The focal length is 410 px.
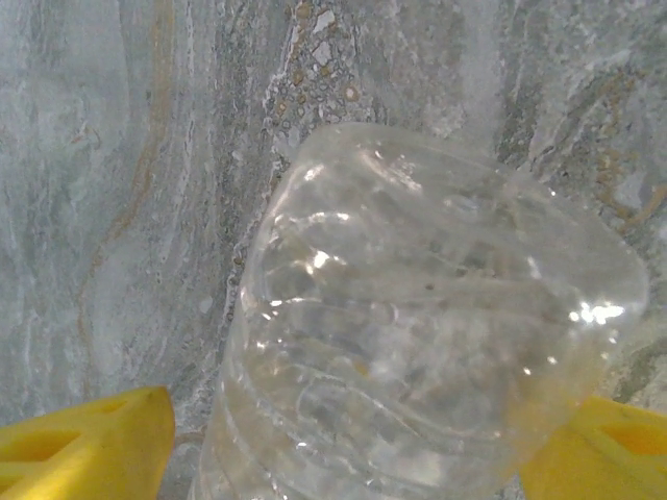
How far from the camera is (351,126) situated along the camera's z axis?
10.1cm

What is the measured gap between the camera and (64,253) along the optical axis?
158mm

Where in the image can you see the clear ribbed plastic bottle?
(438, 313)

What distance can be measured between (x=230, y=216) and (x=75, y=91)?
0.072 meters

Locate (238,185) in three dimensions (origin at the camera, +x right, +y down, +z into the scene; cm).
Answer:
(-2.8, -1.9, 11.8)

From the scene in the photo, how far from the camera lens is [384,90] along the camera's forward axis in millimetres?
96

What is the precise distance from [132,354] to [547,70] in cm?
16.1

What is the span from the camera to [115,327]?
156mm

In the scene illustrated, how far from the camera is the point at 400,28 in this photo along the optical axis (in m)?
0.091

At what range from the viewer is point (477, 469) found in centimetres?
8.7

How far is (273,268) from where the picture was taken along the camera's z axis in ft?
0.342

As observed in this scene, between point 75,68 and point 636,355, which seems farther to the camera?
point 75,68

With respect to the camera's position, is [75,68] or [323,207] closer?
[323,207]

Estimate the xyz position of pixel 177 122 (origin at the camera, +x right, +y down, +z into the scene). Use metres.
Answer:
(-0.047, -0.039, 0.122)

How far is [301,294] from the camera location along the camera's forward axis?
99mm

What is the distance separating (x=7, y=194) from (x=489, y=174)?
18.2 cm

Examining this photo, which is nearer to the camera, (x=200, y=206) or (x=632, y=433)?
(x=632, y=433)

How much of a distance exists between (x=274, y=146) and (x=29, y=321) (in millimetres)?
150
